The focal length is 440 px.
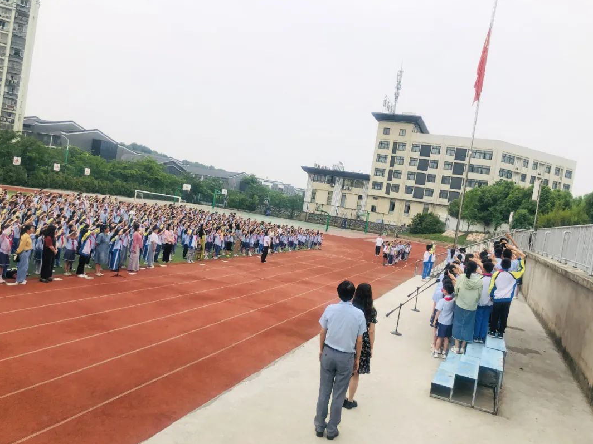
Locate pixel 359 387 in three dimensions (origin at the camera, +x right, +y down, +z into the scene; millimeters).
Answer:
(989, 2589, 6797)

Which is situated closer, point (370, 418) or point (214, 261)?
point (370, 418)

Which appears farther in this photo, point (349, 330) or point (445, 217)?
point (445, 217)

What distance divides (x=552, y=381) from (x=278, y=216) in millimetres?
57585

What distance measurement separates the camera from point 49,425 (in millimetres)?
5140

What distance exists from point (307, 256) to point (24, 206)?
15.2 m

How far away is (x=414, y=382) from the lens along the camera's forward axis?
7183 millimetres

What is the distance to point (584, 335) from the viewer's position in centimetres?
777

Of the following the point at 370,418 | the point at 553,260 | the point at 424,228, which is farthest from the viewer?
the point at 424,228

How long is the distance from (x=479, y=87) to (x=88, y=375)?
18583 mm

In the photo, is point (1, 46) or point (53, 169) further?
point (1, 46)

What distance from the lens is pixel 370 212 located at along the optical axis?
2604 inches

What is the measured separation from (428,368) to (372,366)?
1.07 meters

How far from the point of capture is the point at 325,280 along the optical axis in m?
18.6

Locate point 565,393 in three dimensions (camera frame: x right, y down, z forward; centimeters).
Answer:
(445, 284, 719)

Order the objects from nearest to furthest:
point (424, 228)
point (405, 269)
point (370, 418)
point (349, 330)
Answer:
point (349, 330), point (370, 418), point (405, 269), point (424, 228)

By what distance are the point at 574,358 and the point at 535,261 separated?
27.0 feet

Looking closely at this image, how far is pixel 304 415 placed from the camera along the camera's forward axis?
5659 millimetres

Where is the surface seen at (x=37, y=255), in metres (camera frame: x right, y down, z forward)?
(-7.47, 0.95, 12.57)

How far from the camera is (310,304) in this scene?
13502 millimetres

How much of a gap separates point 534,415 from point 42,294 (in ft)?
34.6

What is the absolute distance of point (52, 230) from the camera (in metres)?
11.7

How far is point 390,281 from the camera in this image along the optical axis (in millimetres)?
20768
